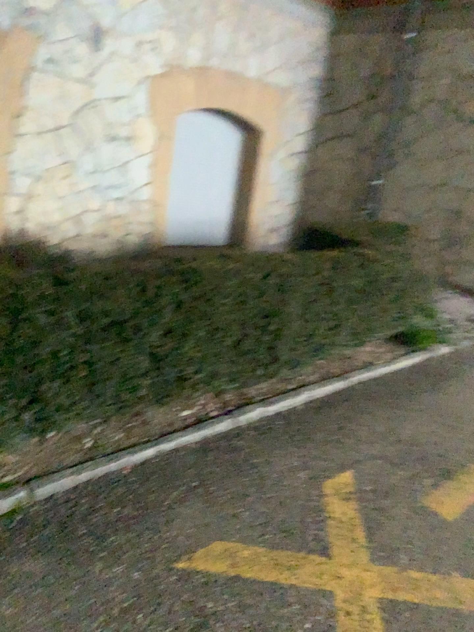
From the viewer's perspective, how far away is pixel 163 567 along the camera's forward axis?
5.83 feet

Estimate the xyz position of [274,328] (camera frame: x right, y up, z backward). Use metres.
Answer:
(0.20, -0.10, -2.71)

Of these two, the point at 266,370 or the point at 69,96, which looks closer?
the point at 266,370

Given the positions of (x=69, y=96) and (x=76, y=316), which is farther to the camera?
(x=69, y=96)

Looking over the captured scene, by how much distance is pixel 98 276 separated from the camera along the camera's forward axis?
7.07 ft

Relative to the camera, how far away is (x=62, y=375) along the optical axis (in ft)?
6.57

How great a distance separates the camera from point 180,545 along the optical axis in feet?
6.17

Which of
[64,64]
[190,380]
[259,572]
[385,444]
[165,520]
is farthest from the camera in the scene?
[64,64]

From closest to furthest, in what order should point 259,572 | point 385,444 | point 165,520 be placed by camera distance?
point 259,572
point 165,520
point 385,444

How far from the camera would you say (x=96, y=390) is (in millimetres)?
2109

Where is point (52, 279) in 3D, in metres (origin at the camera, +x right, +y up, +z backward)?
(-0.72, 0.12, -2.05)

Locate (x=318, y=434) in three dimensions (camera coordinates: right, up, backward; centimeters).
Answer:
(43, -66, -274)

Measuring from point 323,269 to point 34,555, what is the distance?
1.96 metres

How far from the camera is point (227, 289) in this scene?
2.50 meters

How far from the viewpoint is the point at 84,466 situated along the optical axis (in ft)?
7.16

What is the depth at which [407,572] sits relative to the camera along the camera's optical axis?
6.25 ft

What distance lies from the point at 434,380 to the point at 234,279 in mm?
1863

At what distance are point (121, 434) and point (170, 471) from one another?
0.32m

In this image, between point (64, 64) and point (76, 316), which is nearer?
point (76, 316)

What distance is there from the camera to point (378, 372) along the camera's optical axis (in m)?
3.56

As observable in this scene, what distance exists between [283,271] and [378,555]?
1.38 metres

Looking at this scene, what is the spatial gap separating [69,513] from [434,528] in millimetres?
1464

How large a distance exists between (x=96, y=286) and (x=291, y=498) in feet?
3.95
